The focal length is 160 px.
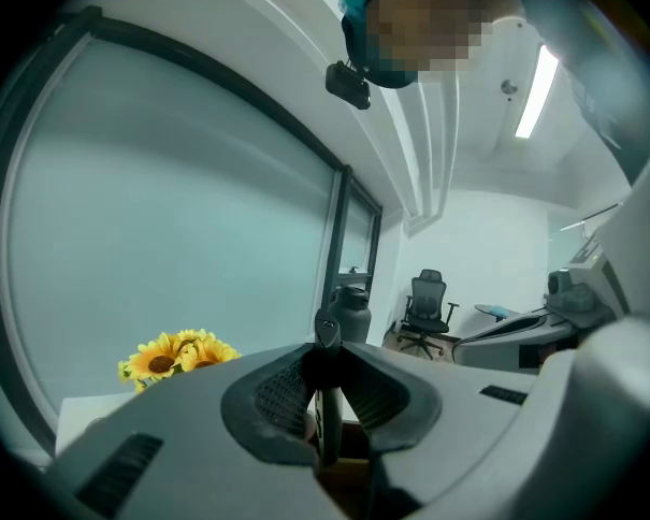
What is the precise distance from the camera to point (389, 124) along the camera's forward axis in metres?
0.87

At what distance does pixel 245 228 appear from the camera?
2.231ft

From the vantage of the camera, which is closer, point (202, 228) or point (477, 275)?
point (202, 228)

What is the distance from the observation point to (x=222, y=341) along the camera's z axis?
2.077 feet

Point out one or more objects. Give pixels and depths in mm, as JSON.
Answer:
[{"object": "remote", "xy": [325, 356], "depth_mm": 96}]

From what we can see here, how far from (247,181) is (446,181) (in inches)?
69.59

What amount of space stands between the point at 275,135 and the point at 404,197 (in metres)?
1.70

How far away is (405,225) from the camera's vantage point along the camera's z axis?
6.624ft

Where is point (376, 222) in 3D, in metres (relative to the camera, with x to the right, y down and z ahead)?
(0.613, -0.443, 1.865)

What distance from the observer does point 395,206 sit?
1760mm

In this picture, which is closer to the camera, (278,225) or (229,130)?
(229,130)

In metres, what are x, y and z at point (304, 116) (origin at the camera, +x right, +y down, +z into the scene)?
(-0.108, -0.755, 0.691)

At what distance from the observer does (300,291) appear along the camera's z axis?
103.8 cm

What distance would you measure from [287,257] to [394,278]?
1.37m

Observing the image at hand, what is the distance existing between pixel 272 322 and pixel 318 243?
0.59 meters

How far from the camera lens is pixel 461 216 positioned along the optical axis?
2143 mm

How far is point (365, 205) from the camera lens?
5.336ft

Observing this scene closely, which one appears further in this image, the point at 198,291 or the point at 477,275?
the point at 477,275
